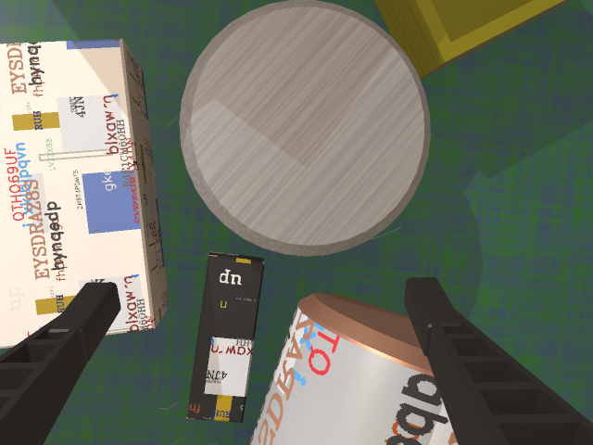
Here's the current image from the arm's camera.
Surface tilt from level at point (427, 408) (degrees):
5
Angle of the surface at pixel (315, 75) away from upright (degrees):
90
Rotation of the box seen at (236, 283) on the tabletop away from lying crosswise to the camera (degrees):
82
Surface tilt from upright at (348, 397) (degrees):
54
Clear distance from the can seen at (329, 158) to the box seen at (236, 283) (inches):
0.2
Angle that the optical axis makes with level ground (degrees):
82
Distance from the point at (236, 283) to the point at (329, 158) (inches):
2.3
